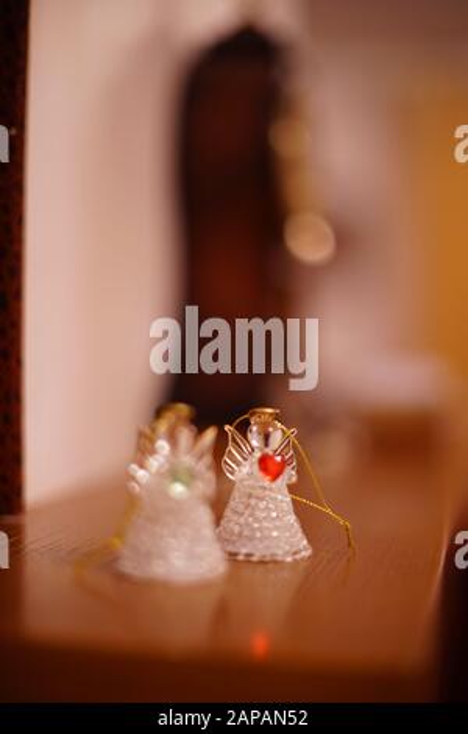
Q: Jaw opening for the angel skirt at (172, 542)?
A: Somewhere near 2.7 cm.
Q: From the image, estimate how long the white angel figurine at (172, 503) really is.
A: About 5.2 cm, I think.
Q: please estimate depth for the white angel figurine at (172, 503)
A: 40.8 cm or so.
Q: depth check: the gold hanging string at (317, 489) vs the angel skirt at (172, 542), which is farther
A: The gold hanging string is further.
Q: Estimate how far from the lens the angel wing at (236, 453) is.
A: That's 44.3 cm.
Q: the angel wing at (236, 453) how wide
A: My estimate is 0.8 cm.
